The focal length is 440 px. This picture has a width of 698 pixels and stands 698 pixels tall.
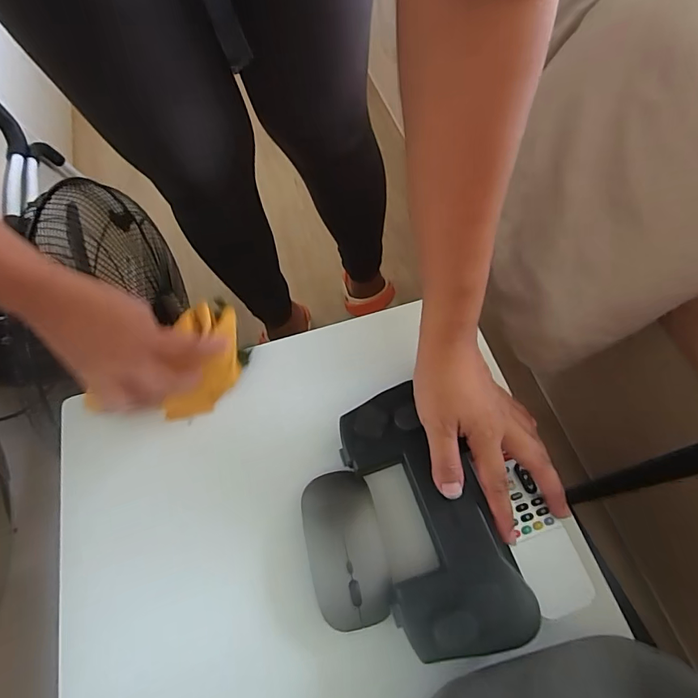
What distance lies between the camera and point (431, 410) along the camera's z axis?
1.015 feet

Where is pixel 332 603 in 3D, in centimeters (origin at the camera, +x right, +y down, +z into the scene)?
(-1.2, 18.2, 31.1)

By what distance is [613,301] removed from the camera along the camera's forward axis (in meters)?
0.390

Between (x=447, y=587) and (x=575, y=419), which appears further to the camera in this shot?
(x=575, y=419)

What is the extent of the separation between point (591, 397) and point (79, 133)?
4.638 feet

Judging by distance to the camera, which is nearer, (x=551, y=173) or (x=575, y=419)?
(x=551, y=173)

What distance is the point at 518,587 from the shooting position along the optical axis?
293 mm

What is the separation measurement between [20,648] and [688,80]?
2.910 ft

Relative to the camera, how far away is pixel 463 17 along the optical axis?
21.9cm

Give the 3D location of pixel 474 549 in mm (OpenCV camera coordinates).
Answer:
(87, 139, 302)

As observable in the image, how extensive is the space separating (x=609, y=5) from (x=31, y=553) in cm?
90.3

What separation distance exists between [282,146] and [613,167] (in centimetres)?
37.6

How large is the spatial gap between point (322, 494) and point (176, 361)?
15.8 centimetres

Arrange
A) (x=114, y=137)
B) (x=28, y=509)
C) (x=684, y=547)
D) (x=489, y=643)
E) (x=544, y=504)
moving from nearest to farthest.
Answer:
(x=489, y=643)
(x=544, y=504)
(x=114, y=137)
(x=684, y=547)
(x=28, y=509)

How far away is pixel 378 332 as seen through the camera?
0.429 meters

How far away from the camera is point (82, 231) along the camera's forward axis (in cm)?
58.8

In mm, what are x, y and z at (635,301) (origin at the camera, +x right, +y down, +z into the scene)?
(252, -42, 382)

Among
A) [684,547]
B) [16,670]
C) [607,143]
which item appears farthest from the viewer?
[684,547]

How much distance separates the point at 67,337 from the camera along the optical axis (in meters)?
0.332

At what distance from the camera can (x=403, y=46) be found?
26.0 cm

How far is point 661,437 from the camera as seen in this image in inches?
19.13

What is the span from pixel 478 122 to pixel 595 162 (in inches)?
8.56

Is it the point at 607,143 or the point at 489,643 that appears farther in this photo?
the point at 607,143
